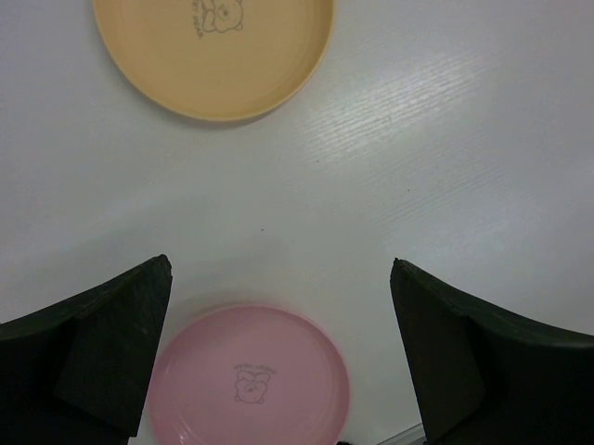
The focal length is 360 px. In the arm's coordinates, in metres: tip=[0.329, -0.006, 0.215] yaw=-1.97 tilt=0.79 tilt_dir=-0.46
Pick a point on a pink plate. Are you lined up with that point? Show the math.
Pink plate: at (251, 375)
Where the gripper would land if lowered straight down: (281, 226)
Gap right in the image ≈ -0.032 m
Gap up in the image ≈ -0.153 m
Image right, in the arm's axes = (cos(yaw), sin(yaw)) = (cos(-1.97), sin(-1.97)) = (-0.389, -0.921)
Image up, in the arm's axes = (-sin(yaw), cos(yaw)) = (0.921, -0.389)
Move = gap right * image right + gap up * image up = -0.032 * (-0.389, -0.921) + (-0.153) * (0.921, -0.389) = (-0.128, 0.089) m
New position = tip + move = (0.329, -0.006) + (-0.128, 0.089) = (0.201, 0.083) m
Length of the move = sqrt((-0.128)^2 + 0.089^2) = 0.156 m
Lined up (within 0.02 m)? 0.156 >= 0.02, so no
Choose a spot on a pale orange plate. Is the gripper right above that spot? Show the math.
Pale orange plate: at (211, 59)
Where the gripper would land if lowered straight down: (281, 226)
Gap right in the image ≈ -0.060 m
Gap up in the image ≈ 0.153 m
Image right, in the arm's axes = (cos(yaw), sin(yaw)) = (cos(-1.97), sin(-1.97)) = (-0.389, -0.921)
Image up, in the arm's axes = (-sin(yaw), cos(yaw)) = (0.921, -0.389)
Move = gap right * image right + gap up * image up = -0.060 * (-0.389, -0.921) + 0.153 * (0.921, -0.389) = (0.164, -0.004) m
New position = tip + move = (0.329, -0.006) + (0.164, -0.004) = (0.493, -0.010) m
Length of the move = sqrt(0.164^2 + (-0.004)^2) = 0.164 m
Lined up (within 0.02 m)? 0.164 >= 0.02, so no
